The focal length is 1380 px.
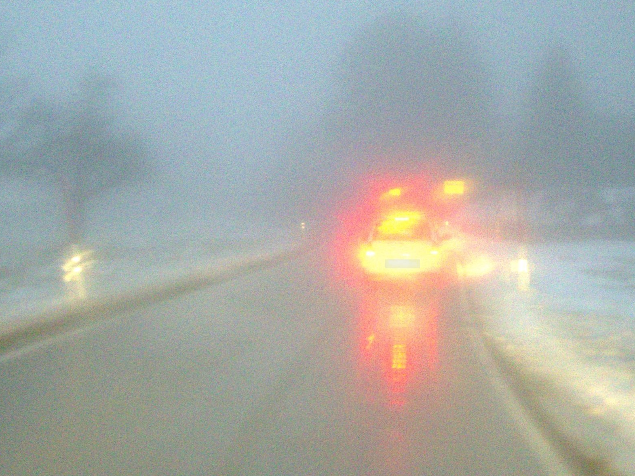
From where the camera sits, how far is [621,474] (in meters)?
8.64

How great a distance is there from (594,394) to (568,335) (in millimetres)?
3288

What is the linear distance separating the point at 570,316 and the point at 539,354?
2157 millimetres

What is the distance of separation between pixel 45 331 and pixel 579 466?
9.47 metres

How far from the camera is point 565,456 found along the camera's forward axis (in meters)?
8.94

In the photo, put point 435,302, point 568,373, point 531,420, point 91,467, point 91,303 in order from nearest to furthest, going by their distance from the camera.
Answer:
point 91,467
point 531,420
point 568,373
point 91,303
point 435,302

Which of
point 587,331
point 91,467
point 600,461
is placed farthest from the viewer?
point 587,331

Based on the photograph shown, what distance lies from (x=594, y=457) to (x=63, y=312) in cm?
1115

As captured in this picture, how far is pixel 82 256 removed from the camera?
68.7 ft

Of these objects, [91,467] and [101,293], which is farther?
[101,293]

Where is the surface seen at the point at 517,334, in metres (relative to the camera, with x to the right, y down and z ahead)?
(2.50, 1.20, 17.34)

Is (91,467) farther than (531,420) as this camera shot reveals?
No

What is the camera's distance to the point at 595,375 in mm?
12780

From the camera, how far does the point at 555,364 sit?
14.2 metres

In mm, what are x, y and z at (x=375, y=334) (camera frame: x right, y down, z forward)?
(1112, 1837, 26576)

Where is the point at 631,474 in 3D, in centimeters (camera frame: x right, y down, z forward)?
(196, 147, 867)

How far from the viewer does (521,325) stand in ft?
58.5

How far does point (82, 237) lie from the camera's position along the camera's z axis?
21011mm

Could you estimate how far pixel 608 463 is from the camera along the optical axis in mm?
8881

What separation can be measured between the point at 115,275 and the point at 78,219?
102cm

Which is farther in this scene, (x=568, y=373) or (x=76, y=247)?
(x=76, y=247)

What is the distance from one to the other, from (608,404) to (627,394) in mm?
178

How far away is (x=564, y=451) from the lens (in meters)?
9.20
